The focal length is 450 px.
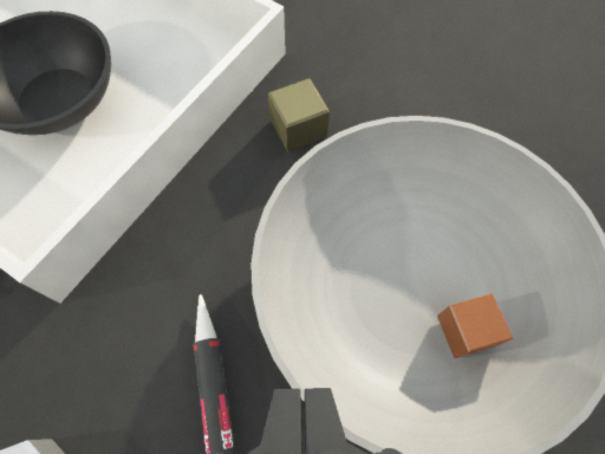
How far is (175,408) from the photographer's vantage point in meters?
0.215

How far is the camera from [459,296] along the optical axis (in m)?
0.234

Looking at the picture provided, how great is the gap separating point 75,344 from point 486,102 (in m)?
0.279

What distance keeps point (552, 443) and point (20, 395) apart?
235 mm

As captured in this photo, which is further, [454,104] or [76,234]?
[454,104]

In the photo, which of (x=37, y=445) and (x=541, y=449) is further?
(x=37, y=445)

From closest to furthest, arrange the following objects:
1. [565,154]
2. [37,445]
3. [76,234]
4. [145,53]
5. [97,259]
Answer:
[37,445] → [76,234] → [97,259] → [565,154] → [145,53]

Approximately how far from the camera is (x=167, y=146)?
0.798 feet

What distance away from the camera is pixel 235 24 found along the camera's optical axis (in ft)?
0.992

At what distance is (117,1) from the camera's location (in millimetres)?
320

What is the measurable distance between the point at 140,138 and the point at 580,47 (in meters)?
0.300

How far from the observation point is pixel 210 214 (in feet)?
0.841

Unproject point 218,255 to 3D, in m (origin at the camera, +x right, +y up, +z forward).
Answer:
(-0.046, -0.016, 0.246)

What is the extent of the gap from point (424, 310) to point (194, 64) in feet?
0.694

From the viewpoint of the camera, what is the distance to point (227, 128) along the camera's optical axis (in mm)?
281

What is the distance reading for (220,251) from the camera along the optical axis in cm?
24.7

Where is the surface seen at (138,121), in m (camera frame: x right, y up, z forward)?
(-0.101, 0.065, 0.278)
